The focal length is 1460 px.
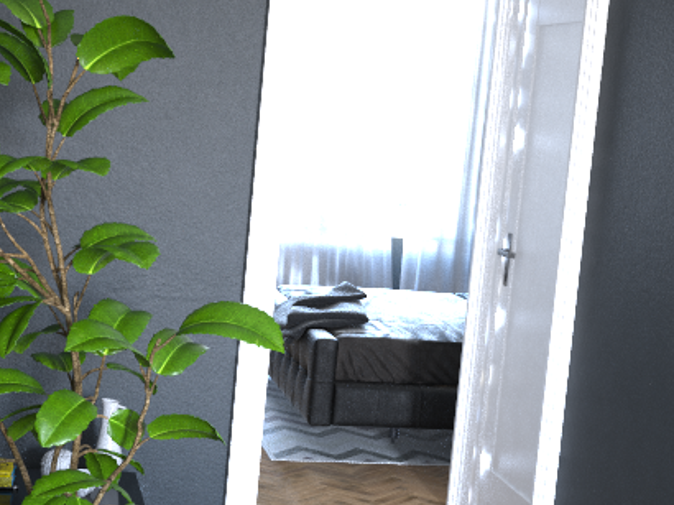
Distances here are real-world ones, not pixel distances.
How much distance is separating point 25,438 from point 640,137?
2.15 meters

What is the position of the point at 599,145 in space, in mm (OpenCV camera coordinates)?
(879, -358, 4838)

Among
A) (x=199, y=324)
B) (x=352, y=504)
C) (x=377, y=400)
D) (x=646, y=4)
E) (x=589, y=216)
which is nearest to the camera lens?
(x=199, y=324)

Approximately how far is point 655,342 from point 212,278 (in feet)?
4.66

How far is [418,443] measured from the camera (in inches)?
282

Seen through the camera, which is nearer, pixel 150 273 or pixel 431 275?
pixel 150 273

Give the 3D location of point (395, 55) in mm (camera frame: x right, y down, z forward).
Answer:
(379, -1272, 9407)

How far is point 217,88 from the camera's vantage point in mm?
4647

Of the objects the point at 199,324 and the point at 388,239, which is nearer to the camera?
the point at 199,324

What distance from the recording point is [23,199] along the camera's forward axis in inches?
143

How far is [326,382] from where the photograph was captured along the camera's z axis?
6.62 metres

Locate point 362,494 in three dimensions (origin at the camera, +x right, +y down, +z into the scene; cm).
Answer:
(11, 102, 612)

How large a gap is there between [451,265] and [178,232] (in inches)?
202

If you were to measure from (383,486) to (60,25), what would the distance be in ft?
10.5

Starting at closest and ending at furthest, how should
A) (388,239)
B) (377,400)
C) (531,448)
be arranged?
(531,448)
(377,400)
(388,239)

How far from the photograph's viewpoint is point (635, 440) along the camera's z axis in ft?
14.4

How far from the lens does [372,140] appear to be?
31.0ft

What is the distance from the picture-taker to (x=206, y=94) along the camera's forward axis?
4644 millimetres

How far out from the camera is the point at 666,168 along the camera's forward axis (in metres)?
4.31

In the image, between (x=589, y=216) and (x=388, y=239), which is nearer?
(x=589, y=216)

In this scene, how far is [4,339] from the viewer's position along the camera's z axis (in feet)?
11.2

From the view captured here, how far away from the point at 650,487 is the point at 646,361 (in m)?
0.38

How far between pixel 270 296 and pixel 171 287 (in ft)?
1.03
